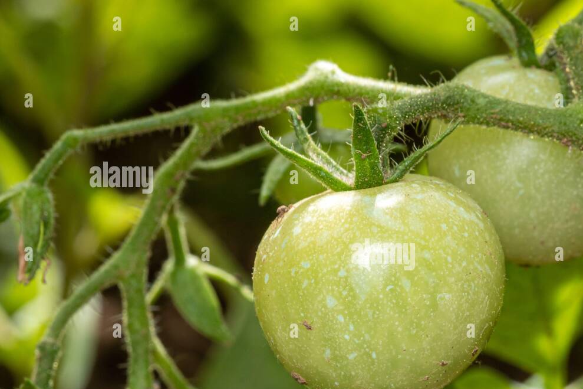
Prompt: Is the green tomato near x=379, y=290 further away from the camera than the thin branch near x=147, y=382? Return a boolean.
Response: false

Prompt: Is the tomato calyx near x=359, y=150 further away from the camera than the spot at x=529, y=58? Return a boolean.
Response: false

Prompt: Is the spot at x=548, y=247 further away from the camera than the spot at x=332, y=383? Return a boolean.
Response: true

Prompt: Give me the range from the camera to the spot at x=416, y=309. Use inches.
Response: 9.7

